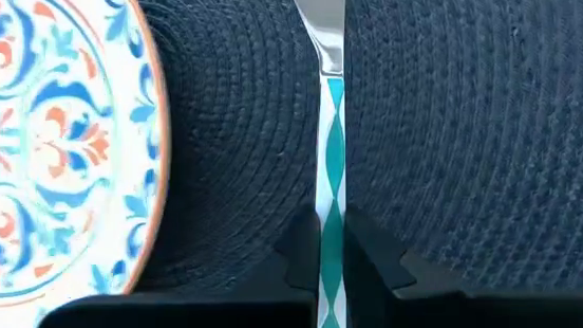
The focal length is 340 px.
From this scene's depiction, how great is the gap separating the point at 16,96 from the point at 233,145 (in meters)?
0.100

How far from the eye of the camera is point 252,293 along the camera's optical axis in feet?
0.191

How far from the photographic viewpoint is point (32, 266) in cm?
15.7

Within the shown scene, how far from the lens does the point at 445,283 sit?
2.41 inches

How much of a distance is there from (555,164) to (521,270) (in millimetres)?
38

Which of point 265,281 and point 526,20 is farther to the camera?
point 526,20

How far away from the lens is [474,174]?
0.120 m

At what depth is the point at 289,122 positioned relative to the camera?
137 millimetres

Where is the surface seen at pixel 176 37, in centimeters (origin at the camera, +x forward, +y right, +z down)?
(15.0, -4.9, -5.4)

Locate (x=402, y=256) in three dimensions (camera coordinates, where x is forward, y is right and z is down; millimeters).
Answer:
(71, 23, 19)

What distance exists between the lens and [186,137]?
149mm

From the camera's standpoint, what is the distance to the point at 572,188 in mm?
112

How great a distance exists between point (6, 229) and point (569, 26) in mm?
239

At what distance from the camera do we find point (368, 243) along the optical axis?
0.077 metres

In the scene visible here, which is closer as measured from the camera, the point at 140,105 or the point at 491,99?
the point at 491,99

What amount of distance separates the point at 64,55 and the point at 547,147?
19.0cm

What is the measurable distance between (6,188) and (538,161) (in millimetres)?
218

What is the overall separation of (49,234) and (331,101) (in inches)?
5.34

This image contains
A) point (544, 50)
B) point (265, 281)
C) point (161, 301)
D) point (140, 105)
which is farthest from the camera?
point (140, 105)

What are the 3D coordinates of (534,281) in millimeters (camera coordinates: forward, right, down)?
(115, 84, 41)

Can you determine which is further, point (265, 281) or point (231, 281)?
point (231, 281)

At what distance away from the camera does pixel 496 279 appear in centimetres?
11.8

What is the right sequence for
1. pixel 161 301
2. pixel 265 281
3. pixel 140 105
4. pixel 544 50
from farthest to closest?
pixel 140 105, pixel 544 50, pixel 265 281, pixel 161 301
